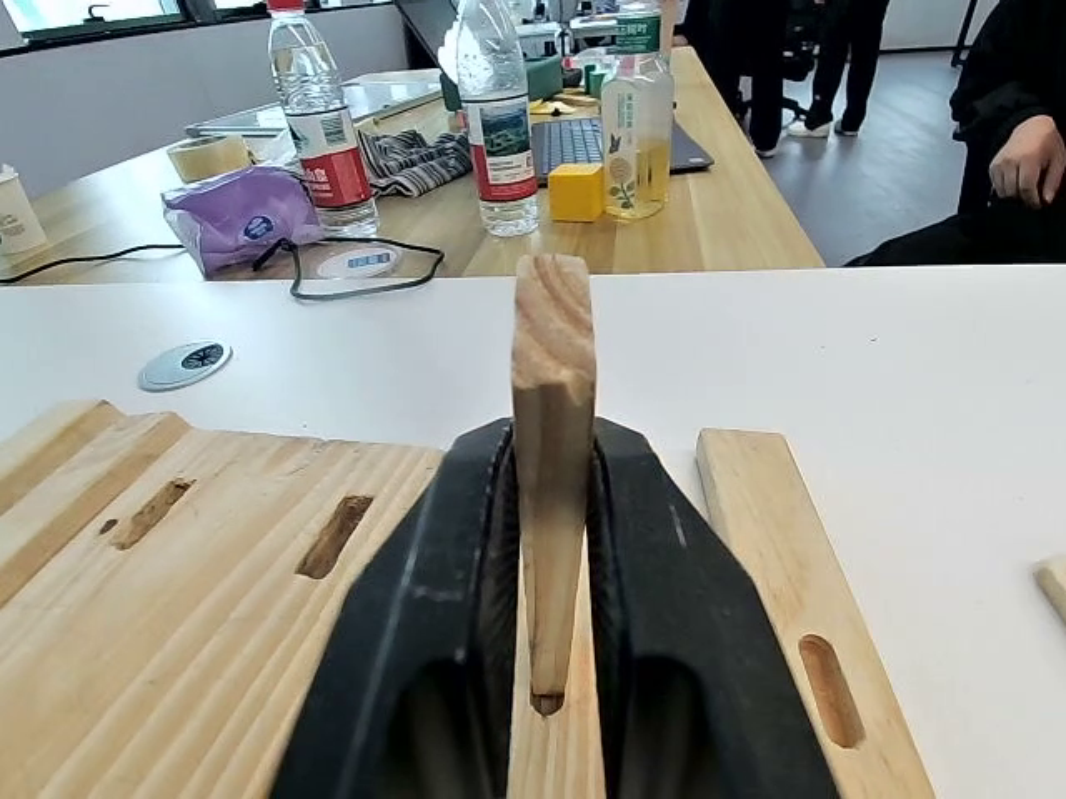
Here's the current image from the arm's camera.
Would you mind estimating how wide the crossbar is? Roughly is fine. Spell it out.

one centimetre

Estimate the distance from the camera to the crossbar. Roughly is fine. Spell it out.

seven centimetres

